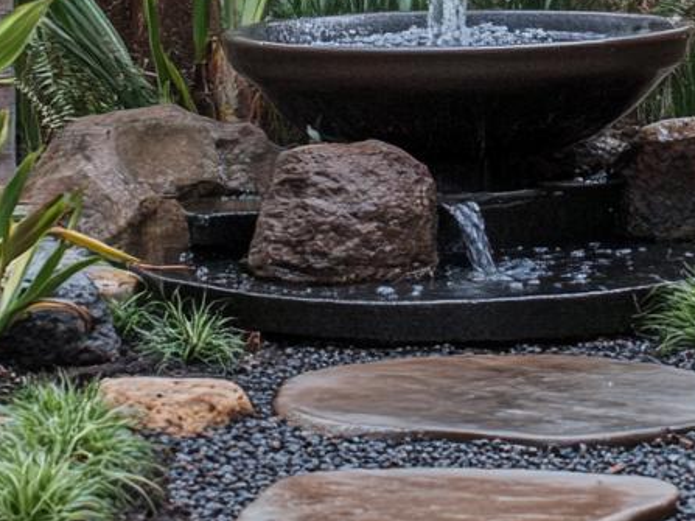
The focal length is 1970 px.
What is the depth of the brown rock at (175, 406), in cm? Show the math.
Edges: (104, 402), (252, 404)
Physical size ~ 30.8 cm
Apparent size = sqrt((252 - 104)**2 + (404 - 402)**2) = 148 px
Distance = focal length * physical size / apparent size = 1970 * 30.8 / 148 = 410.0 cm
